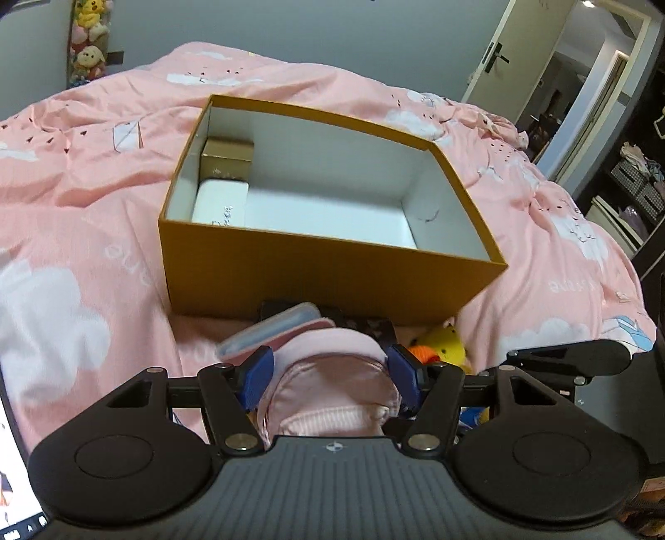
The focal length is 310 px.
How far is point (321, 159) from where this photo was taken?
37.8cm

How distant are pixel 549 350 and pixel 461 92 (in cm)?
224.2

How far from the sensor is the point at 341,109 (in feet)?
1.852

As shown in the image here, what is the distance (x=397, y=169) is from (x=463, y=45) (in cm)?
193.5

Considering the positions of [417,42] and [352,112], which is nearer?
[352,112]

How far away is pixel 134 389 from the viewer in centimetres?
7.9

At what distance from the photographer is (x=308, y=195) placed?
15.59 inches

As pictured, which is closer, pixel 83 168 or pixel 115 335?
pixel 115 335

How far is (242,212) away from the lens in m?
0.305

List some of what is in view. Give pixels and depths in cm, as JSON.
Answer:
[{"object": "pink pouch", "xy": [336, 374], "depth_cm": 13.8}, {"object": "yellow plush toy", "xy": [444, 342], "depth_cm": 31.3}, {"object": "orange cardboard box", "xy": [332, 278], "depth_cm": 23.0}, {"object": "small gold carton", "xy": [226, 154], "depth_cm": 30.8}, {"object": "flat white carton", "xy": [218, 204], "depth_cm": 30.2}]

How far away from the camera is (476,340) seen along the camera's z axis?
12.41 inches

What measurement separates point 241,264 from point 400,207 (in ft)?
1.016

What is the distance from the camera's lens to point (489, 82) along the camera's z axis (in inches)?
63.44

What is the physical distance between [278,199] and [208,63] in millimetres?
650

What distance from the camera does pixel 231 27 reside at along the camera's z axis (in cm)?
127.8

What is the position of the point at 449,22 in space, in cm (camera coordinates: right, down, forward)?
(74.1, -164.2, 138.5)

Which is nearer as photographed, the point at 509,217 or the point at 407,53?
the point at 509,217

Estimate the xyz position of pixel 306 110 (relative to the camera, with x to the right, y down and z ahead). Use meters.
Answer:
(-0.033, -0.190, 0.317)
